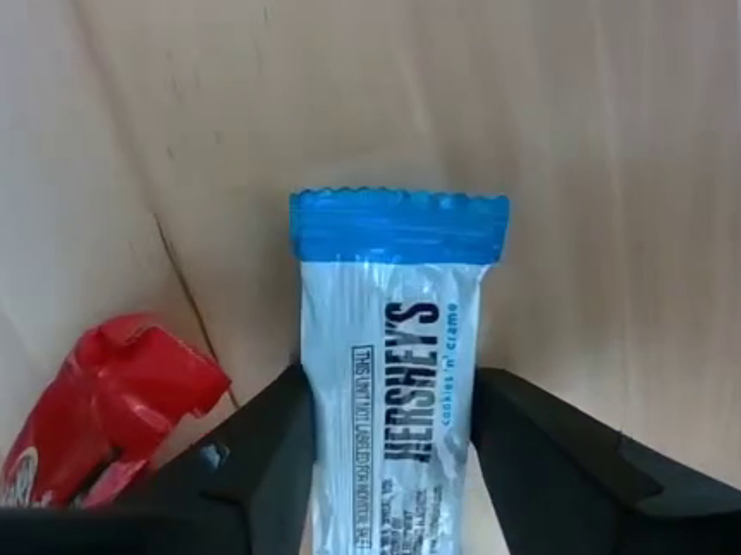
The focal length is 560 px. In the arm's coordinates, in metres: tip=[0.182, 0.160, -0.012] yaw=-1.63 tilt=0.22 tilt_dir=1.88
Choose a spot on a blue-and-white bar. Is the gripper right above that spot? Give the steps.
Blue-and-white bar: pixel (392, 414)
Where the gripper would land: (407, 393)
Offset right in the image ≈ -0.001 m
Offset up in the image ≈ 0.005 m, after correcting for the viewing angle (in raw pixels, the point is below the landing spot)
Image right, in the arm's axes = (cos(yaw), sin(yaw)) = (cos(-1.63), sin(-1.63)) = (-0.059, -0.998)
Image up, in the arm's axes = (-sin(yaw), cos(yaw)) = (0.998, -0.059)
Move = offset right × image right + offset up × image up = -0.001 × (-0.059, -0.998) + 0.005 × (0.998, -0.059) = (0.005, 0.001) m
Target = tip + move = (0.182, 0.160) + (0.005, 0.001) = (0.187, 0.161) m
Length of the move = √(0.005² + 0.001²) = 0.005 m
Lined up (within 0.02 m)? 0.005 < 0.02, so yes
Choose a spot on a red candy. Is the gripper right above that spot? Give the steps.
Red candy: pixel (102, 425)
Where the gripper would land: (407, 393)
Offset right in the image ≈ -0.047 m
Offset up in the image ≈ 0.005 m, after correcting for the viewing angle (in raw pixels, the point is below the landing spot)
Image right, in the arm's axes = (cos(yaw), sin(yaw)) = (cos(-1.63), sin(-1.63)) = (-0.059, -0.998)
Image up, in the arm's axes = (-sin(yaw), cos(yaw)) = (0.998, -0.059)
Move = offset right × image right + offset up × image up = -0.047 × (-0.059, -0.998) + 0.005 × (0.998, -0.059) = (0.008, 0.047) m
Target = tip + move = (0.182, 0.160) + (0.008, 0.047) = (0.190, 0.207) m
Length of the move = √(0.008² + 0.047²) = 0.048 m
Lined up (within 0.02 m)? 0.048 ≥ 0.02, so no
